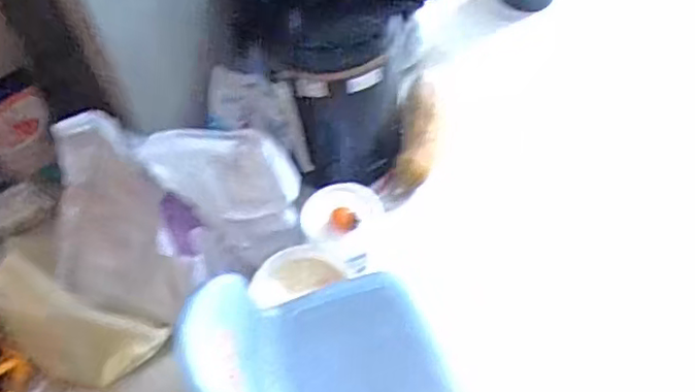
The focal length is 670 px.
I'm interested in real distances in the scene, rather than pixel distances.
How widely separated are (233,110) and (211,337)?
700 millimetres

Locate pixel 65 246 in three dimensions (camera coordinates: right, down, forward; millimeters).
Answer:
(-577, 102, 1379)

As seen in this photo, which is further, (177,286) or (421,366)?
(177,286)

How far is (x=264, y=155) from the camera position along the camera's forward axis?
50.48 inches

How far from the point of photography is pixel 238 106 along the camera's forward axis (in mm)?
1442

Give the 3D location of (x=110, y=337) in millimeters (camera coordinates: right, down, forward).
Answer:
(-488, 292, 1392)

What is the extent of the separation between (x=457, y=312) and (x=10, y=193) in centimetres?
109.2

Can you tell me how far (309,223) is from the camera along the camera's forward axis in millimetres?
1399

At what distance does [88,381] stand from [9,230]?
0.431 metres

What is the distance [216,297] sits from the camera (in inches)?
34.79

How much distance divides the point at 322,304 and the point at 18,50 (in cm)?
99.0

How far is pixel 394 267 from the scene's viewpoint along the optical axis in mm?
1409

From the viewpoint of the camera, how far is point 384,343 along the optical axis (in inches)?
42.28

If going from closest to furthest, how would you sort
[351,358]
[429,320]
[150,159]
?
[351,358] → [150,159] → [429,320]

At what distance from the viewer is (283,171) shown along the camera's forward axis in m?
1.317

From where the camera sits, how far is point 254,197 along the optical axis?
4.302ft

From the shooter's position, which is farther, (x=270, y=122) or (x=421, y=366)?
(x=270, y=122)

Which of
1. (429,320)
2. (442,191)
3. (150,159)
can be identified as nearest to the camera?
(150,159)

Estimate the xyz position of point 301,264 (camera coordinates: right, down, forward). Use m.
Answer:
(-0.093, 0.139, 1.364)

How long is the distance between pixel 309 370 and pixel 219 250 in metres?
0.377

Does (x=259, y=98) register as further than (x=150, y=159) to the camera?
Yes

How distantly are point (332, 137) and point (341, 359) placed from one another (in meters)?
0.604

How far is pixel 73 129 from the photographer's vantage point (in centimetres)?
125.2
